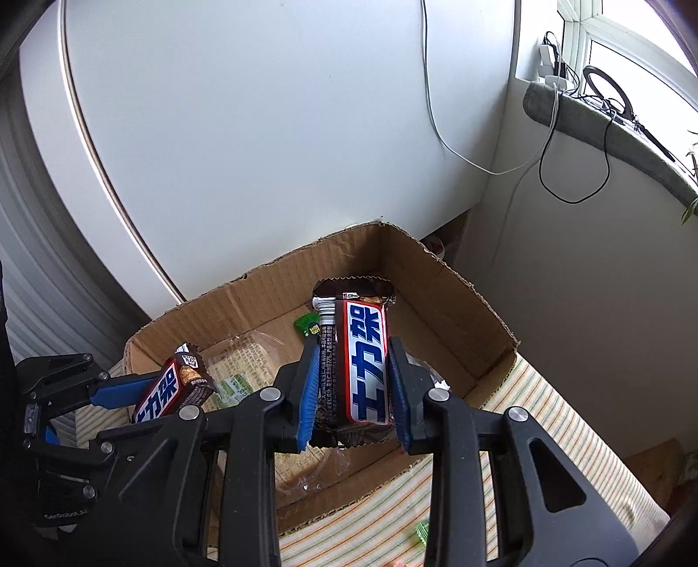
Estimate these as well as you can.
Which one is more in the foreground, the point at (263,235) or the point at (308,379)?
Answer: The nearer one is the point at (308,379).
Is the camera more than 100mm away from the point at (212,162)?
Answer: Yes
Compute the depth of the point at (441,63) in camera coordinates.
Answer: Close to 254mm.
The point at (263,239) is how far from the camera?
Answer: Looks like 275mm.
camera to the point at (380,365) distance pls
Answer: Close to 104mm.
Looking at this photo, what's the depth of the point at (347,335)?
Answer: Close to 110mm.
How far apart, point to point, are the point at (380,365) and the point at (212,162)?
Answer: Straight line: 201mm.
